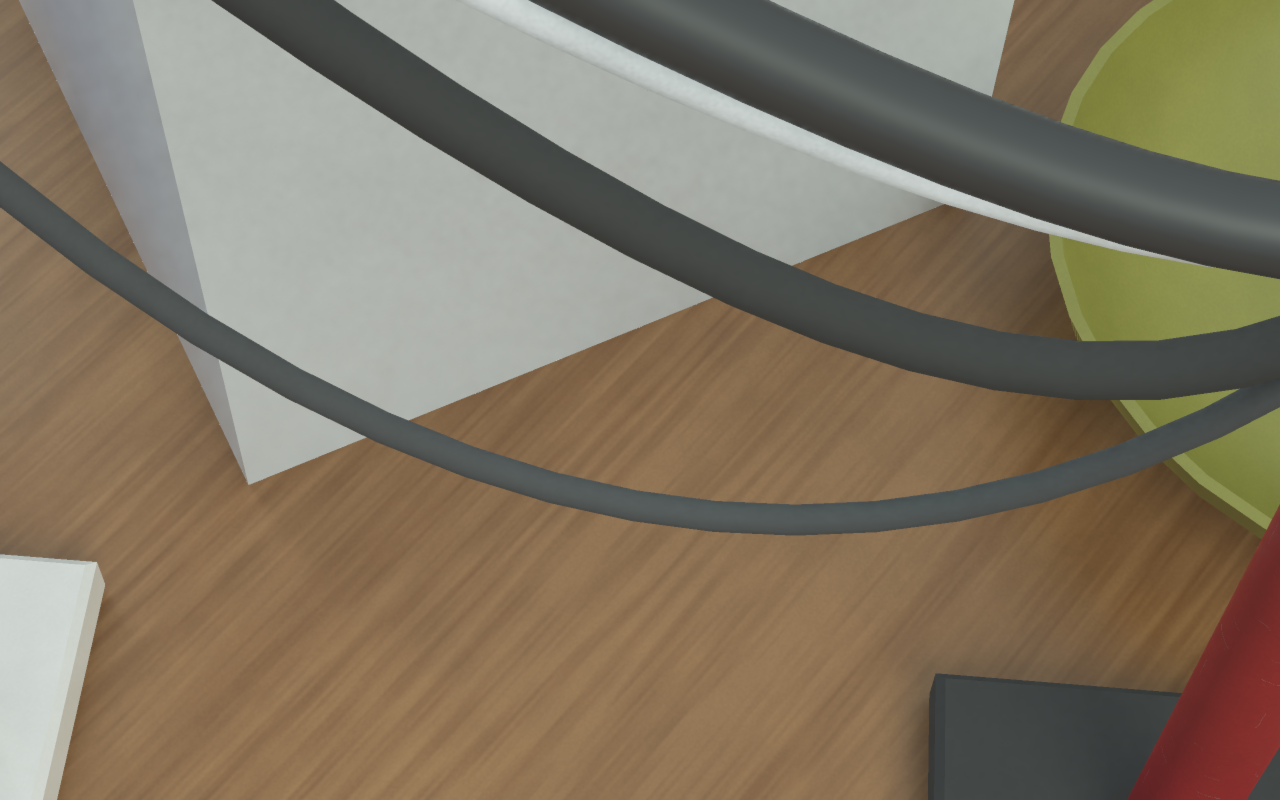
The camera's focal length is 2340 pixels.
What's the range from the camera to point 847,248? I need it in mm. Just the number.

599

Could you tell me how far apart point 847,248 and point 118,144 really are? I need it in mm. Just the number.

185

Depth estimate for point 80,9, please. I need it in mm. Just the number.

499

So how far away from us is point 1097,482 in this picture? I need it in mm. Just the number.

373

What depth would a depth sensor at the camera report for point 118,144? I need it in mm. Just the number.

534

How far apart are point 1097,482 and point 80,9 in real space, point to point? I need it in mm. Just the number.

249

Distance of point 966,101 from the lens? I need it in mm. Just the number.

301

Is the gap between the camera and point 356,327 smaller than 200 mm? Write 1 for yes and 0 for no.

0

